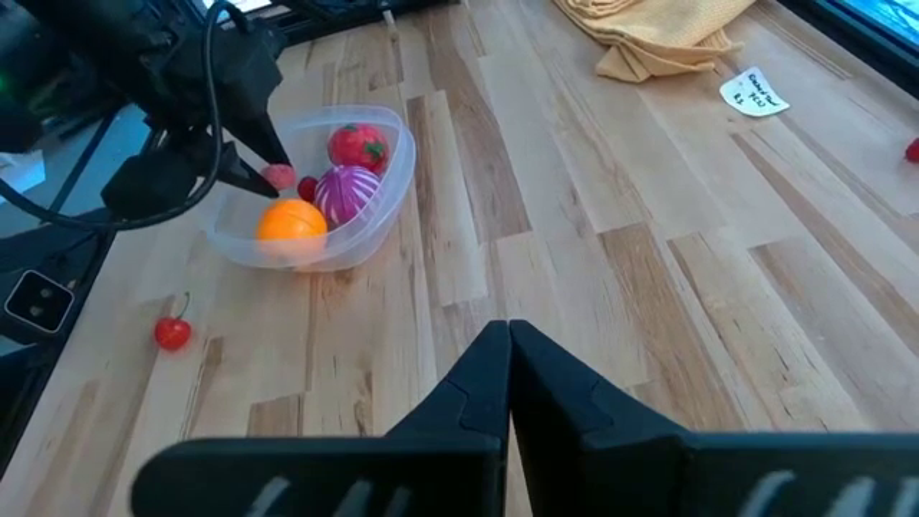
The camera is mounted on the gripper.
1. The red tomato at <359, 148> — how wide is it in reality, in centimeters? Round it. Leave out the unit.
5
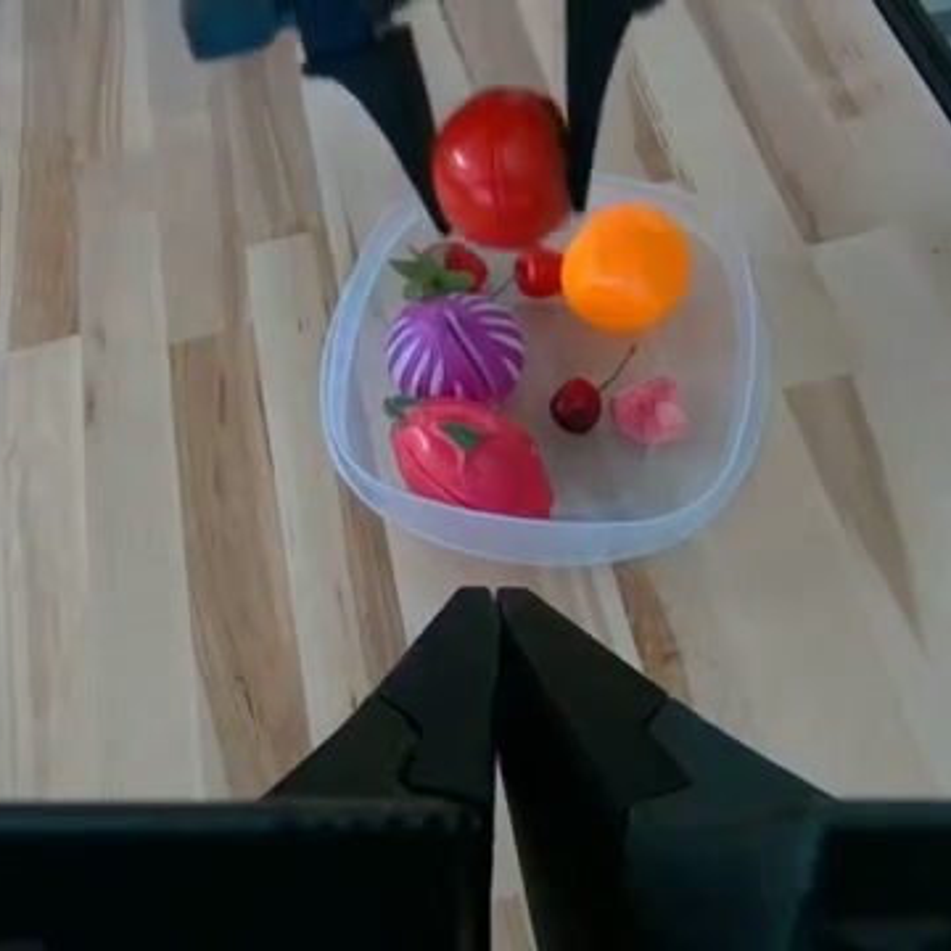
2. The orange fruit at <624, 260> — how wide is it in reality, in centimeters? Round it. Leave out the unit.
5
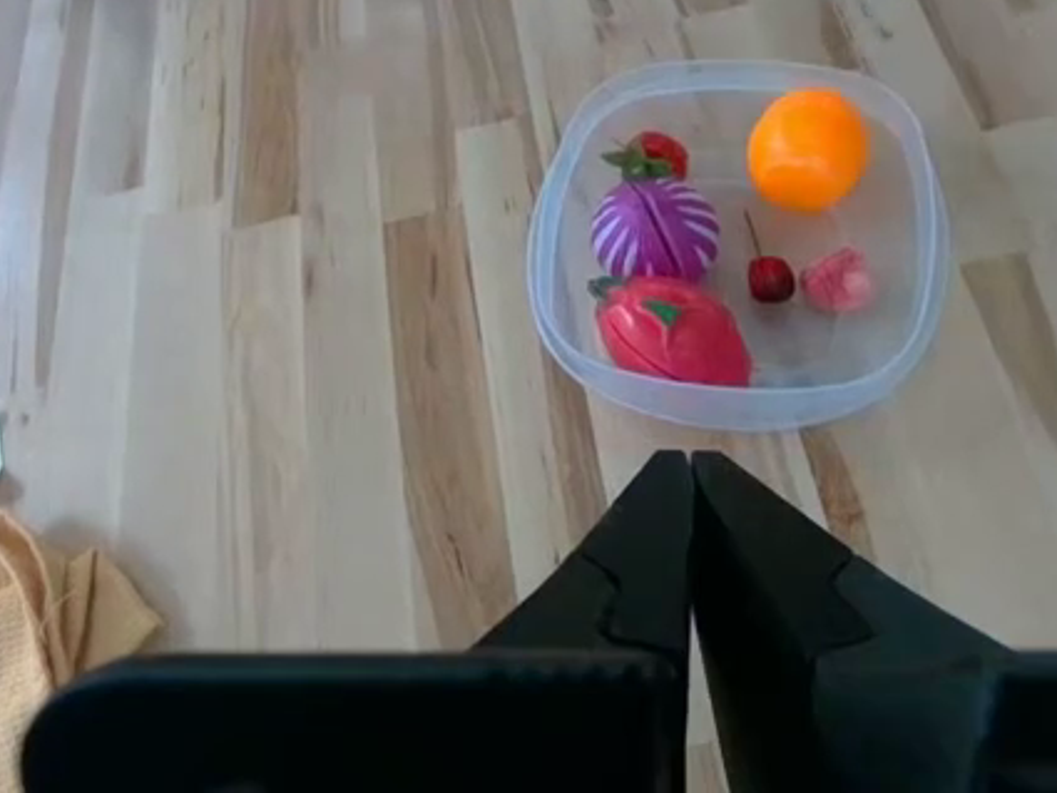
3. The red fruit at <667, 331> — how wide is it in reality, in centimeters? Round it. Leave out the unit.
4
